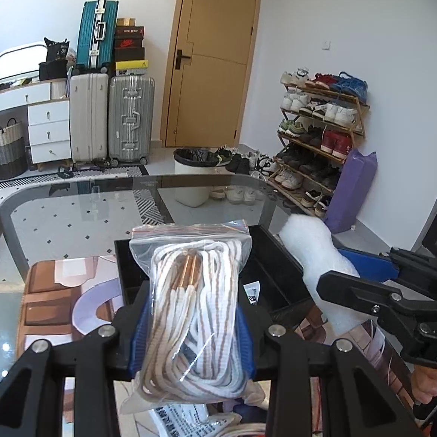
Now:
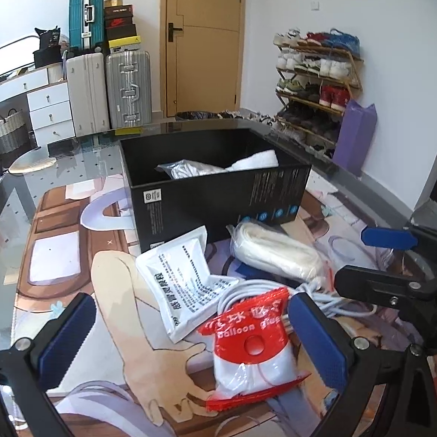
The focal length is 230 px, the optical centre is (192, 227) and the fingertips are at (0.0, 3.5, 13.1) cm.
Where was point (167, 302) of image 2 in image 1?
[167, 432]
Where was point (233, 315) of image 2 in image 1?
out of view
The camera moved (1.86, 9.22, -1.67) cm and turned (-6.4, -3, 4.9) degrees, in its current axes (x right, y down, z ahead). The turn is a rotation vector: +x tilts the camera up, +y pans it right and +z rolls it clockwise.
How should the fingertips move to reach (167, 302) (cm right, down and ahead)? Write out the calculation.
Same point in image 1: (167, 432)
Lens distortion: too large to triangulate
Depth by eye ≈ 16.0 cm
Right of the camera ≈ -1.8 cm
Down from the camera ≈ 5.4 cm
Offset = (right, down, depth) − fingertips = (-1.8, 5.4, 16.0) − (0.0, 3.5, 13.1) = (-1.8, 1.9, 2.9) cm
Between the fingers? no
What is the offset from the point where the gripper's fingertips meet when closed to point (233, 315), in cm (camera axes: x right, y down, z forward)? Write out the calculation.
Same point in image 1: out of view, so can't triangulate
Depth by eye ≈ 12.7 cm
Right of the camera ≈ 2.4 cm
Down from the camera ≈ 5.2 cm
Offset = (right, down, depth) − fingertips = (2.4, 5.2, 12.7) − (0.0, 3.5, 13.1) = (2.4, 1.7, -0.4) cm
Between the fingers? maybe
